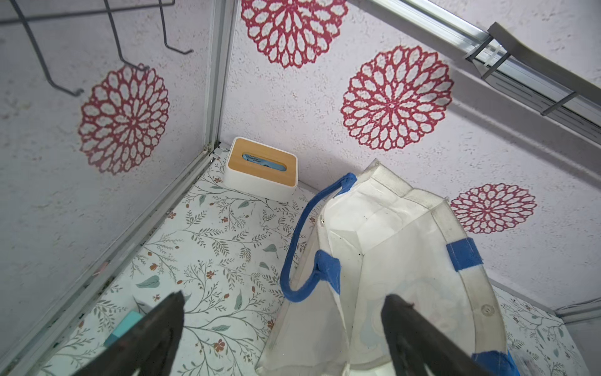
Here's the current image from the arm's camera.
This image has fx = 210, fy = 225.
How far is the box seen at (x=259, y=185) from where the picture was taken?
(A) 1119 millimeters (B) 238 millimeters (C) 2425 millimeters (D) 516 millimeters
D
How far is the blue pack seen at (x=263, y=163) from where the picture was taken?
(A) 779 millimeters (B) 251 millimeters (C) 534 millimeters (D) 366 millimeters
C
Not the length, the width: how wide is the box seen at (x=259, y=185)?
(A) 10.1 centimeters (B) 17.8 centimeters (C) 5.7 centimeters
B
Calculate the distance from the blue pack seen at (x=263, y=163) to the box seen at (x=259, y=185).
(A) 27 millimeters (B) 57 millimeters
B
